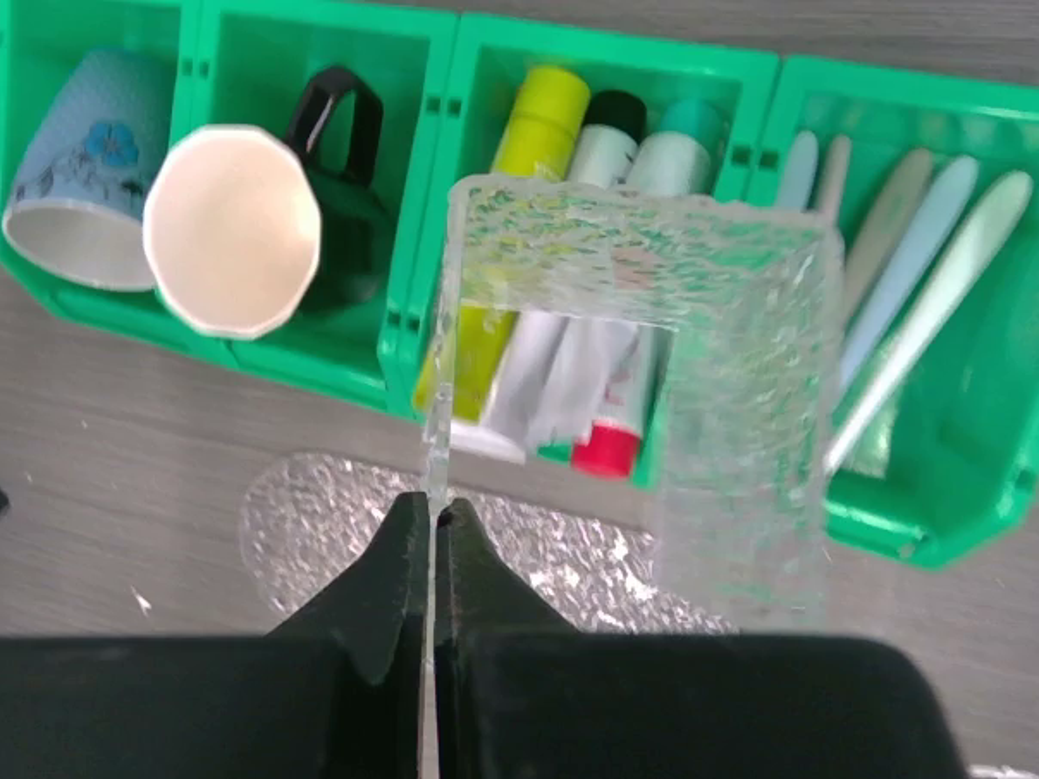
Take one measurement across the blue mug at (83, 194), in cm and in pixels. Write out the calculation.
Physical span ≈ 11.8 cm
Edges: (75, 281), (98, 50)
Apparent span = sqrt((98 - 75)^2 + (281 - 50)^2) = 232 px
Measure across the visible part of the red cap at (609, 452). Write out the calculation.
Physical span ≈ 2.6 cm
Edges: (576, 444), (636, 459)
Apparent span = sqrt((636 - 576)^2 + (459 - 444)^2) = 62 px
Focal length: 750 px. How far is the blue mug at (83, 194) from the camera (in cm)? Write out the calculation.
Distance = focal length * physical span / apparent span = 750 * 11.8 / 232 = 38.1 cm
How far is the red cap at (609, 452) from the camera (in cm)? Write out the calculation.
Distance = focal length * physical span / apparent span = 750 * 2.6 / 62 = 31.5 cm
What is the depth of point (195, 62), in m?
0.332
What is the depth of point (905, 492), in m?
0.329
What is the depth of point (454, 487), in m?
0.415
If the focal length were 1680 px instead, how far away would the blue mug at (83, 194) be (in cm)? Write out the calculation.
Distance = focal length * physical span / apparent span = 1680 * 11.8 / 232 = 85.4 cm
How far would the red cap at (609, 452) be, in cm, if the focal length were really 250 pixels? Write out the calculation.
Distance = focal length * physical span / apparent span = 250 * 2.6 / 62 = 10.5 cm
